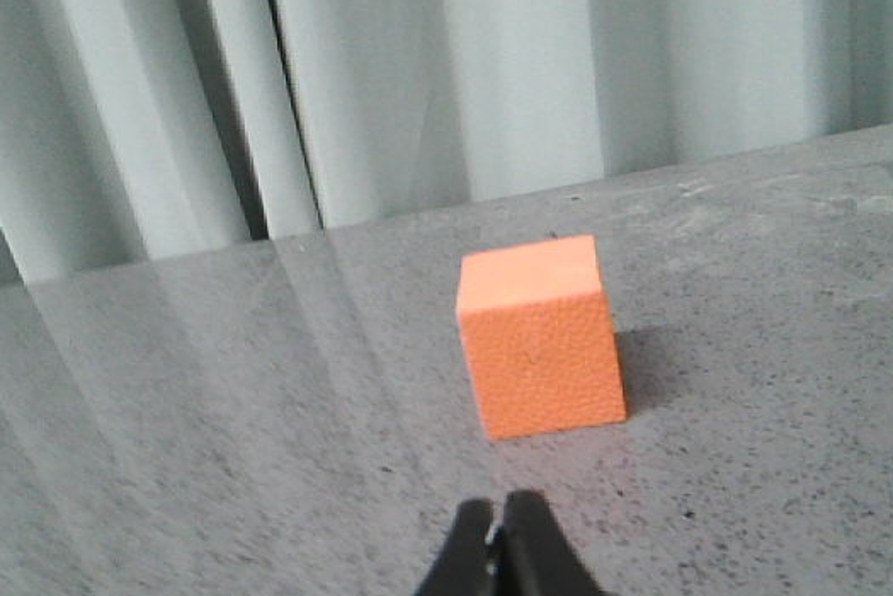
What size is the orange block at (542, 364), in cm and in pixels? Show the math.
Real span ≈ 8.3 cm
Edge pixels: (522, 246), (553, 429)
Apparent span = √((553 − 522)² + (429 − 246)²) = 186 px
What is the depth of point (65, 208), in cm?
68.9
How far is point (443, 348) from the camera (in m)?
0.441
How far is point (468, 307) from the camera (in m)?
0.328
